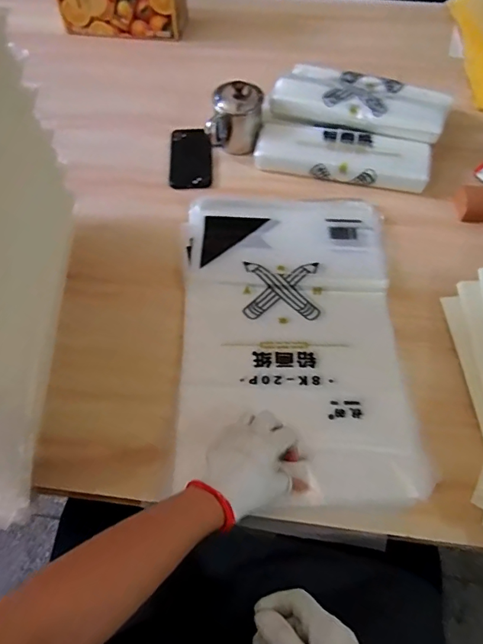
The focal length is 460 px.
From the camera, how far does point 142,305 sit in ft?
2.163

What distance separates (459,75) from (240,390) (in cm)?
77.8

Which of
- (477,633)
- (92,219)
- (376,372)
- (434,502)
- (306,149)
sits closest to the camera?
(434,502)

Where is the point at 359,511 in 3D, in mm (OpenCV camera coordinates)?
(138, 221, 539)

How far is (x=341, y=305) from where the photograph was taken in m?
0.664

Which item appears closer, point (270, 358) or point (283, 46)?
point (270, 358)

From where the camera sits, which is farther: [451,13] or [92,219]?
[451,13]

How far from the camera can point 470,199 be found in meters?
0.734

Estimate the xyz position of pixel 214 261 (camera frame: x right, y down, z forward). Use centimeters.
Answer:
(-4.1, -9.1, 70.3)

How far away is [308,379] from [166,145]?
0.517 m

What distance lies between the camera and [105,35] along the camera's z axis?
0.984 m

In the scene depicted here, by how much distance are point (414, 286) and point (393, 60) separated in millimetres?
546

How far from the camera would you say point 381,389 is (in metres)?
0.603

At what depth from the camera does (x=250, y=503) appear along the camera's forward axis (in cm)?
48.6

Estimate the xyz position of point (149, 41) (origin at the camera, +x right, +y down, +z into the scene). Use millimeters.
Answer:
(-197, -599, 989)

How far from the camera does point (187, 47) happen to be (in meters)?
1.004

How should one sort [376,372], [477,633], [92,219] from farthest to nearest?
[477,633]
[92,219]
[376,372]

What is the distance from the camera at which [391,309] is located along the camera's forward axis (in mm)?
676

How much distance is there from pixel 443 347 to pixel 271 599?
1.283 ft

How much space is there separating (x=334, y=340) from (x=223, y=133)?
43.5 cm

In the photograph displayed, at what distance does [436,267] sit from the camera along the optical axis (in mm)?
691

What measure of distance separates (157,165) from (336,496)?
604mm

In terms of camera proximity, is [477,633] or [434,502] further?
[477,633]
